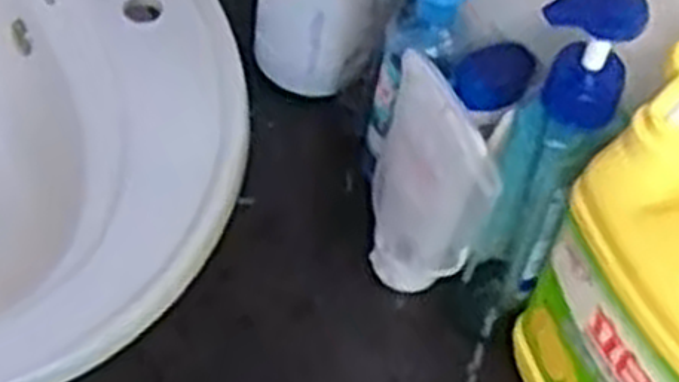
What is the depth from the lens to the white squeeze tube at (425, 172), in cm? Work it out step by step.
Edges: (441, 72), (387, 288)
Physical size parallel to the image plane ≈ 12.3 cm
Apparent size = √((441 − 387)² + (288 − 72)²) = 223 px
Focal length ≈ 1180 px
Distance = focal length × physical size / apparent size = 1180 × 12.3 / 223 = 65.1 cm
